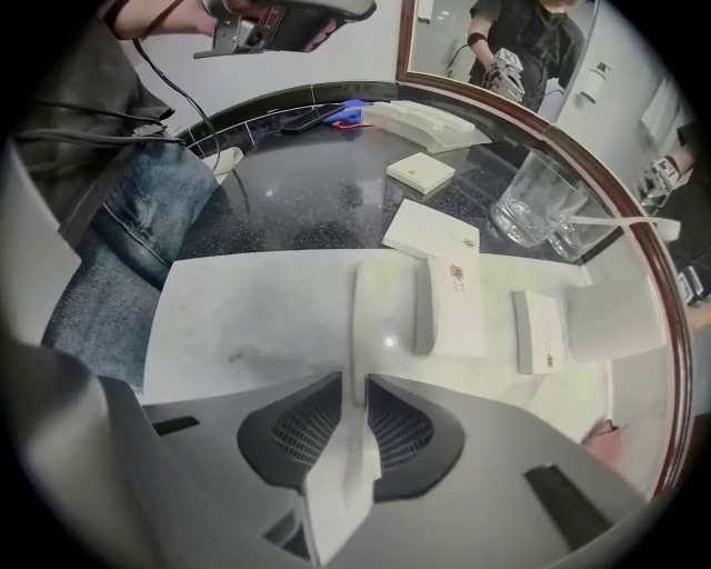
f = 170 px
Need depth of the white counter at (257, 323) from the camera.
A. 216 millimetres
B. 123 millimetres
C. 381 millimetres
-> B
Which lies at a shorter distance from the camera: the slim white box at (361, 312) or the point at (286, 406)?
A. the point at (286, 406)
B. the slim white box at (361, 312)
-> A
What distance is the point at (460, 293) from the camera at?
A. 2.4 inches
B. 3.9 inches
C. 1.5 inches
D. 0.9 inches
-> B
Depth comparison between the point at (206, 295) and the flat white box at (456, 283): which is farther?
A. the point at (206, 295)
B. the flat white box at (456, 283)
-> A
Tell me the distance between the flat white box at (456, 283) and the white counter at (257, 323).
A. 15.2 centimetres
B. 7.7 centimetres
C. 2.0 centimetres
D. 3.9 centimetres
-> A
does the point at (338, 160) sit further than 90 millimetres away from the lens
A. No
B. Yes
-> B
